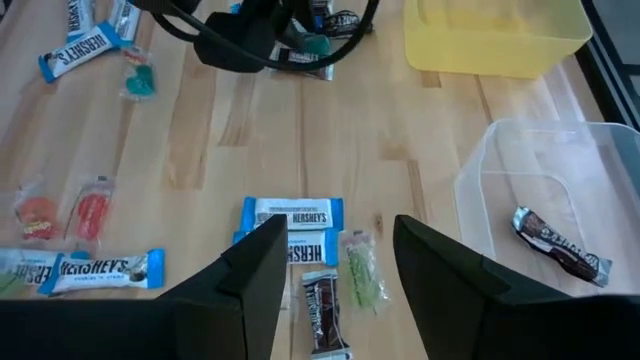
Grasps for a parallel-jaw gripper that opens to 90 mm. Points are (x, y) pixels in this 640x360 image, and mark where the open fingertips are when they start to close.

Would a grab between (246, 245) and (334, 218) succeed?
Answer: No

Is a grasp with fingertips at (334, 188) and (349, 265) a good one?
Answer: No

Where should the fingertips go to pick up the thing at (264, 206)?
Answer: [[290, 194], [302, 273]]

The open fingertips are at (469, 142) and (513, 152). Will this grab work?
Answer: No

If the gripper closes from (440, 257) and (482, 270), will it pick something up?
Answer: No

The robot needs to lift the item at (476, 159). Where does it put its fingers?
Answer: [[447, 197], [488, 205]]

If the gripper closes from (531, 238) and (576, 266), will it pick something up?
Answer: No

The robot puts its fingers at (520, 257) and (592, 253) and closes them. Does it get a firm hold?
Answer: No

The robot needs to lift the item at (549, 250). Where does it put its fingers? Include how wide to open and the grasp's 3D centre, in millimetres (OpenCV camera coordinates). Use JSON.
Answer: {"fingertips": [[540, 267], [560, 229]], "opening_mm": 46, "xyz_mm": [216, 64, 301]}

